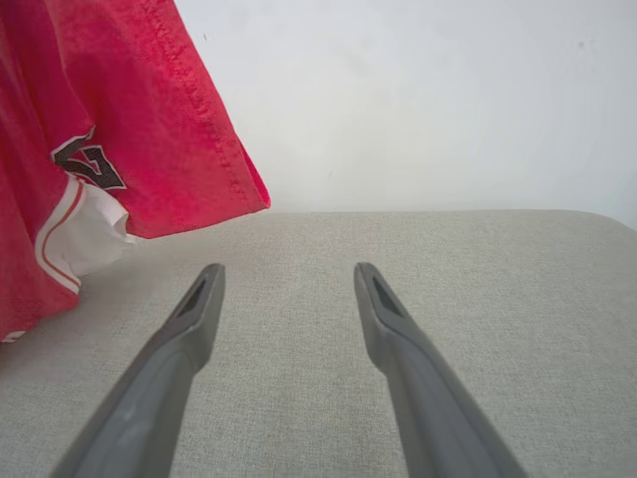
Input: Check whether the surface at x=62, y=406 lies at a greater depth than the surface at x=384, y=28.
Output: no
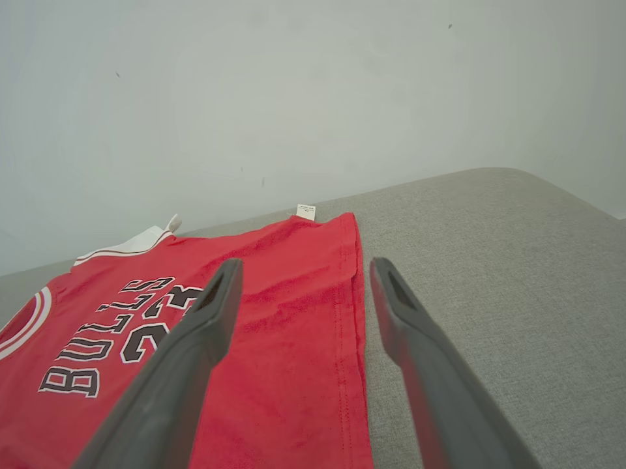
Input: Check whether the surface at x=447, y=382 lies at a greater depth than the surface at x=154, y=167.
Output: no
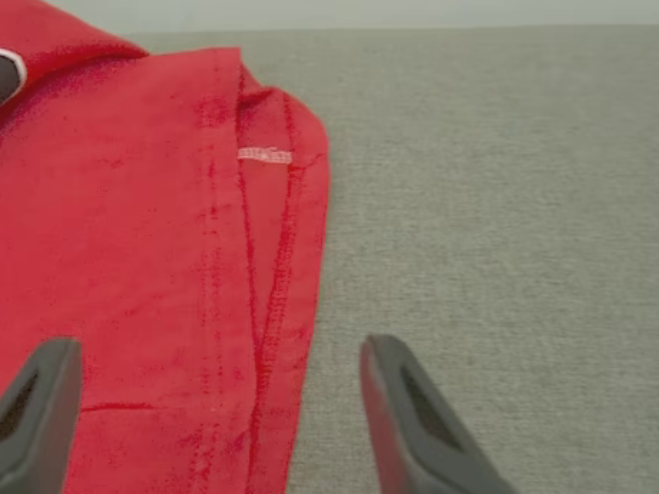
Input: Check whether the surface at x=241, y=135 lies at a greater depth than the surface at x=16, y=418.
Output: yes
